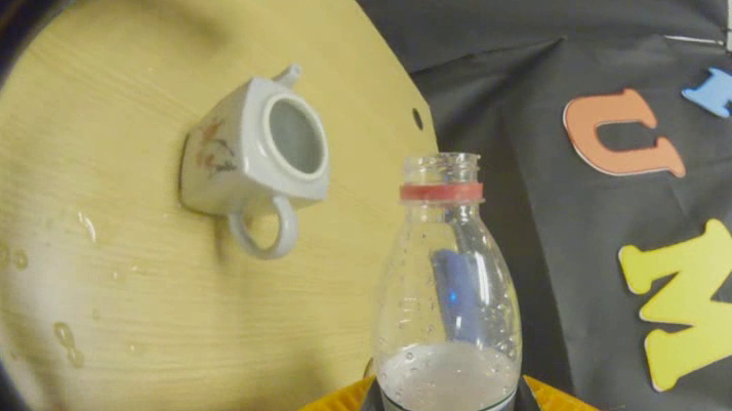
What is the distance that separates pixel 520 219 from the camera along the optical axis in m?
0.645

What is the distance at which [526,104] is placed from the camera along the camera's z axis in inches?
31.41

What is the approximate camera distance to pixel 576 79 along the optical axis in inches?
30.70

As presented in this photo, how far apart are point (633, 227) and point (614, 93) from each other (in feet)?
1.648

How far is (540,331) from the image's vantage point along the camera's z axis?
508mm

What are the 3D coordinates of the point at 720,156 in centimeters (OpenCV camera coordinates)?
(92.3, -20.2, 48.1)

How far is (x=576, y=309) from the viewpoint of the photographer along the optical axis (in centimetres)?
49.6

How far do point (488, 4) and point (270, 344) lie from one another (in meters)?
1.104

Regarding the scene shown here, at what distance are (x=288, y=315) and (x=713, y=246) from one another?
2.674ft

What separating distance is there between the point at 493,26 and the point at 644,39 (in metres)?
0.629

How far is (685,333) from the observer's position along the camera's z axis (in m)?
0.353

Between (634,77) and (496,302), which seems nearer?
(496,302)

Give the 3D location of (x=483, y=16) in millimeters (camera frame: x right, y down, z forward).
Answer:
(316, -705, 845)

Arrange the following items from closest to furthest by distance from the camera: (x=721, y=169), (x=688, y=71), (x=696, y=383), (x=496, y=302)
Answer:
(x=496, y=302)
(x=696, y=383)
(x=721, y=169)
(x=688, y=71)

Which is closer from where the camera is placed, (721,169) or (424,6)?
(721,169)

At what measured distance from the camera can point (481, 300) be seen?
3.66 inches

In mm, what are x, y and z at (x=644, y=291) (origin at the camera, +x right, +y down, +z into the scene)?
(531, 184, 444)

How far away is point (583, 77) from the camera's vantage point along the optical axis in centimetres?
77.5

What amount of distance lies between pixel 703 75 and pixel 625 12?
39.8 centimetres

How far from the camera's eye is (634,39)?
2.539 ft

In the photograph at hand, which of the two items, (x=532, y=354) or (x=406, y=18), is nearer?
(x=532, y=354)

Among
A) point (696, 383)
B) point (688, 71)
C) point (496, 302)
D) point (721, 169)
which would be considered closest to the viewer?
point (496, 302)

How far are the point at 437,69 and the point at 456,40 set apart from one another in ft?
0.450
